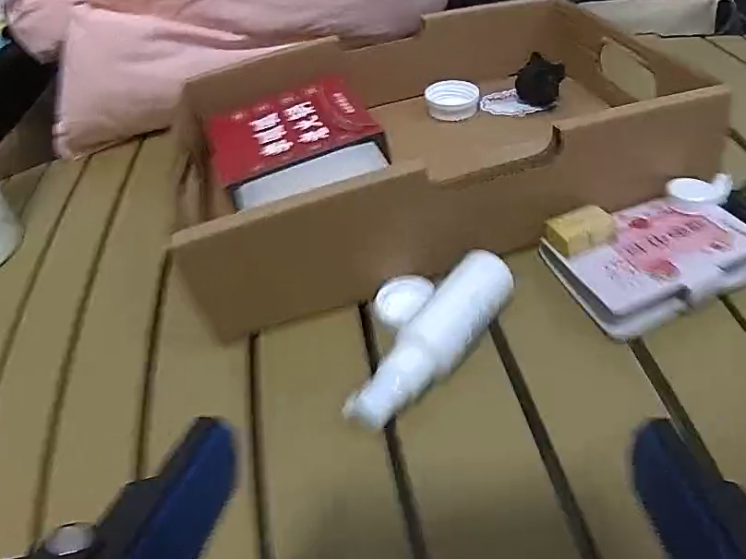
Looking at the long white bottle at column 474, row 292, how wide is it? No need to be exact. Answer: 27 mm
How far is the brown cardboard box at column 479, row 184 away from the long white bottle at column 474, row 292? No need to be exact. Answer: 53 mm
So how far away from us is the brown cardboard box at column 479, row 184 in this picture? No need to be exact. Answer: 265 mm
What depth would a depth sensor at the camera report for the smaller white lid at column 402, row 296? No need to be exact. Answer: 274 mm
